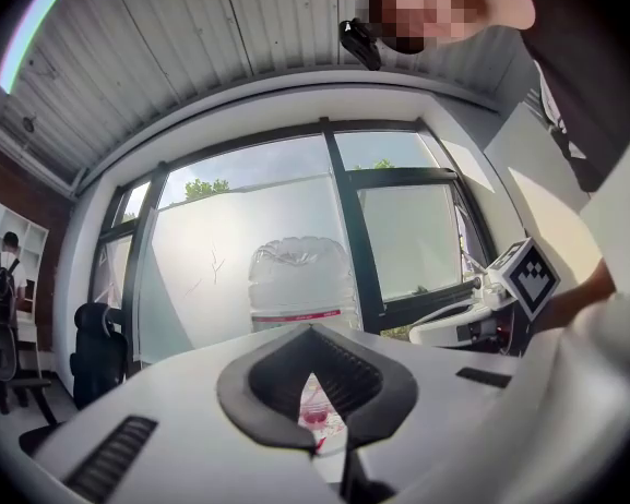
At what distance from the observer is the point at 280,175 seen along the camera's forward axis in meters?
1.098

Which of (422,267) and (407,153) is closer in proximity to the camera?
(422,267)

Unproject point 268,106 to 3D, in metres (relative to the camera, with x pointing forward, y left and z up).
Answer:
(0.991, 0.359, 1.137)

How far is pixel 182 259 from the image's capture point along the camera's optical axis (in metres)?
0.963

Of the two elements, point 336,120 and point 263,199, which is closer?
point 263,199

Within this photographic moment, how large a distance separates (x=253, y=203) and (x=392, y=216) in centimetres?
89.3

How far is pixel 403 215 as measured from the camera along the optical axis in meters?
0.923

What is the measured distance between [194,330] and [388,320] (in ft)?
3.603

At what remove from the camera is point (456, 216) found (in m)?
0.950

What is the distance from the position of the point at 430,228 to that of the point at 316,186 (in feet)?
2.554

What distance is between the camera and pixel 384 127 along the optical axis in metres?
1.182

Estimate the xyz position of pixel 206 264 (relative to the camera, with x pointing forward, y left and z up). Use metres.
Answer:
(0.940, 0.692, -0.085)

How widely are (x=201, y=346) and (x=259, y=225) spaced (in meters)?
0.833

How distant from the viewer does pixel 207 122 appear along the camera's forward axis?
994 millimetres

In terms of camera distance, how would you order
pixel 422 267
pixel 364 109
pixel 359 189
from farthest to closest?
pixel 364 109 → pixel 359 189 → pixel 422 267

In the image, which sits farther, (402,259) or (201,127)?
(201,127)

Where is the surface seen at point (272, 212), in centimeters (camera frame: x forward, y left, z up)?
(101.0, 27.1, 25.4)

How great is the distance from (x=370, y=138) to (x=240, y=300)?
155.8 cm

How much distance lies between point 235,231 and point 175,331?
785 mm

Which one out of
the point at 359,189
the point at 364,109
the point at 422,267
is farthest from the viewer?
the point at 364,109

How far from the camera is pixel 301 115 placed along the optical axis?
3.649 ft

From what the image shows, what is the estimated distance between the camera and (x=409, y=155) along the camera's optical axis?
111.8cm

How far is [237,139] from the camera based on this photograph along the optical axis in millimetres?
1230
